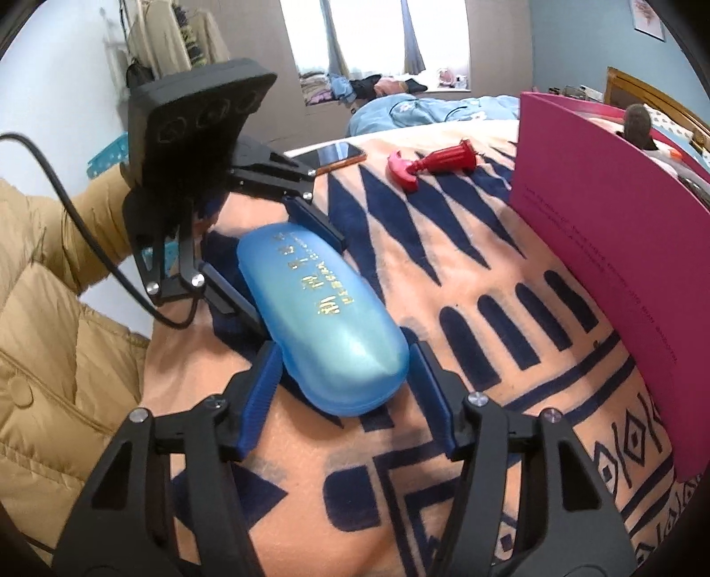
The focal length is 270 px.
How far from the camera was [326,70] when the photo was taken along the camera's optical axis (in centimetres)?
179.2

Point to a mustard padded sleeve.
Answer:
(95, 226)

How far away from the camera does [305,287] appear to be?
0.439 feet

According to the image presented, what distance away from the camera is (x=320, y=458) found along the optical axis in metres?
0.106

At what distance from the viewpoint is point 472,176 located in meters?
0.250

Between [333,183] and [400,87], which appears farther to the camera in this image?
[400,87]

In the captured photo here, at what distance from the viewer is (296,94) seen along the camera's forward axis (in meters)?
1.705

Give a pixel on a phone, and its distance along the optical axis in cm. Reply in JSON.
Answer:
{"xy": [337, 155], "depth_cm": 31.7}

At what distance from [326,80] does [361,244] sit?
2.139 m

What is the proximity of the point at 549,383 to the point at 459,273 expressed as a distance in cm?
9.2

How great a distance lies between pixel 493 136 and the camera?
0.333 metres

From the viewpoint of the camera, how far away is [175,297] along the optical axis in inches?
5.14

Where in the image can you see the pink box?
[598,248]

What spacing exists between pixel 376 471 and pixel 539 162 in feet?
0.693

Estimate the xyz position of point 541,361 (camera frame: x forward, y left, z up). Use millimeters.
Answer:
(116, -108, -46)

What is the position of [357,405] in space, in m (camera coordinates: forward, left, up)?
(0.104, -0.006, -0.053)

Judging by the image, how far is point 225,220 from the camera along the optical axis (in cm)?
26.5

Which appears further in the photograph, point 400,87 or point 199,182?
point 400,87

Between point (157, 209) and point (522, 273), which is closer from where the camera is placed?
point (157, 209)

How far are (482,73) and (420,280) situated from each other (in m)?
2.635
